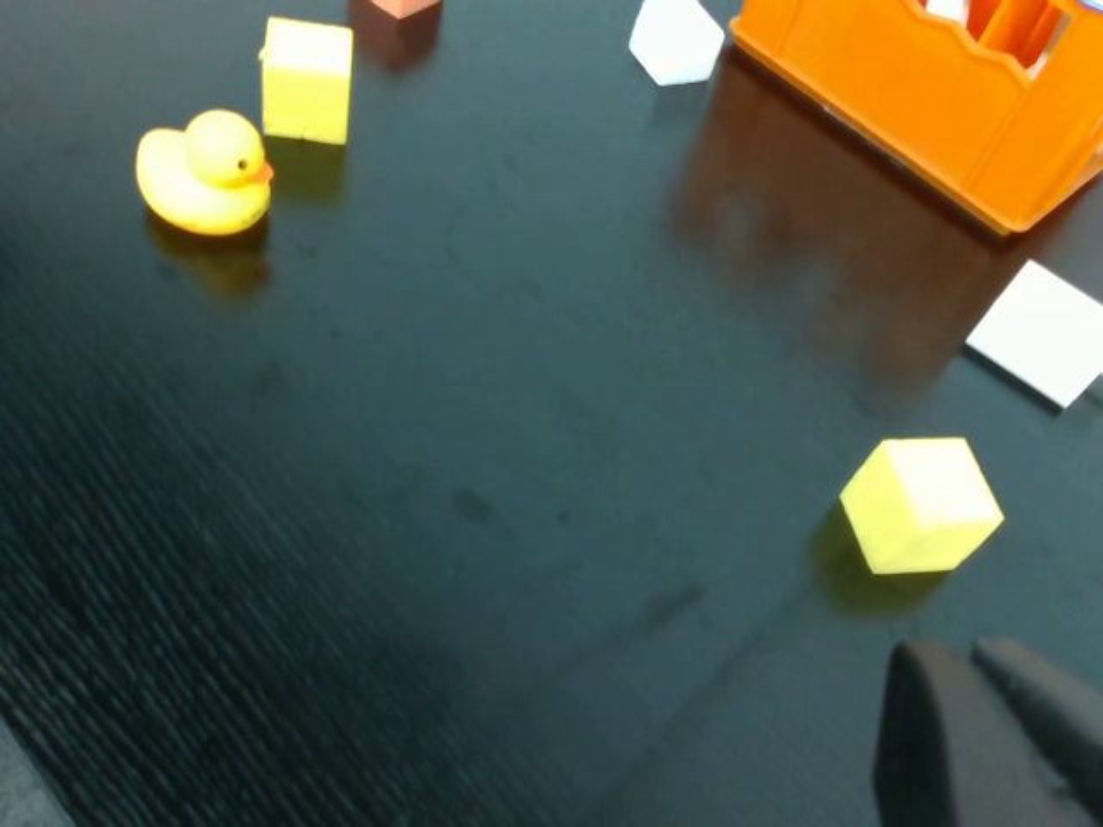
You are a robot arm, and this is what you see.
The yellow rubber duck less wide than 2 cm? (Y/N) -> N
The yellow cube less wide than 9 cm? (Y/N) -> Y
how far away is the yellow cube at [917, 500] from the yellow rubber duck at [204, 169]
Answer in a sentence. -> The vector from the yellow rubber duck to the yellow cube has a length of 28.5 cm.
